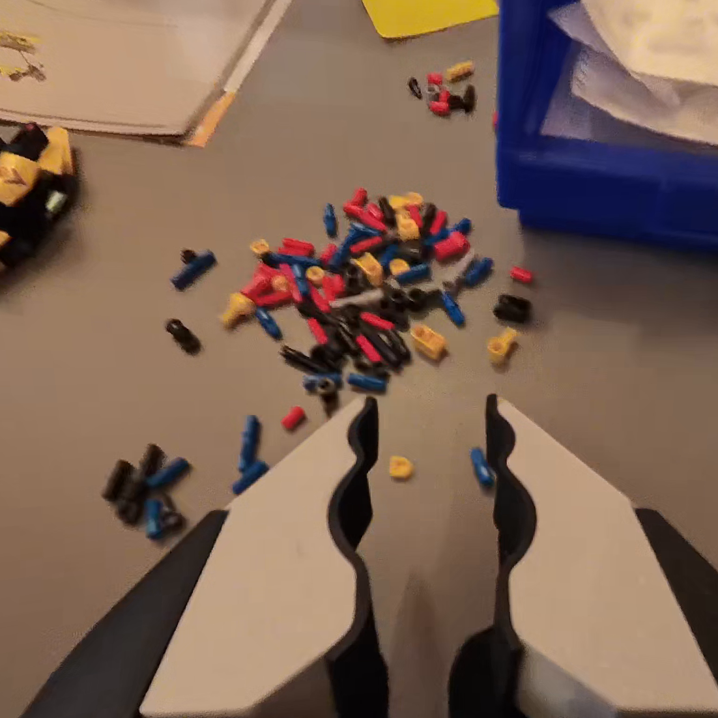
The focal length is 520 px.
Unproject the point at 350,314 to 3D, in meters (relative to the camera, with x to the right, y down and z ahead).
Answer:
(-0.002, -0.017, 0.240)

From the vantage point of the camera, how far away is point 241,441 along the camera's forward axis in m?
0.22

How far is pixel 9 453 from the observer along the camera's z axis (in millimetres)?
236

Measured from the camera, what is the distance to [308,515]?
9.1 cm

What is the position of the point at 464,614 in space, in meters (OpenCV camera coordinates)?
(0.036, 0.087, 0.163)

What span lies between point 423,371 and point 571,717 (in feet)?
0.56

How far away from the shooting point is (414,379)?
0.727 ft

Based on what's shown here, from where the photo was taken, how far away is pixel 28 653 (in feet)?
0.61

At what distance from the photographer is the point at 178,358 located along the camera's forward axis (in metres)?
0.25

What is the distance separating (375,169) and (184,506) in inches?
7.69

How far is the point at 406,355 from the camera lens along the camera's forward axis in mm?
225

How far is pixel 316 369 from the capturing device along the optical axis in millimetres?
230

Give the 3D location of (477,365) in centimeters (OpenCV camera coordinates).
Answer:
(5.1, 0.4, 22.0)

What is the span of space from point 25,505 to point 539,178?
239 millimetres

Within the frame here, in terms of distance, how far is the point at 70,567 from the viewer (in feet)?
0.66
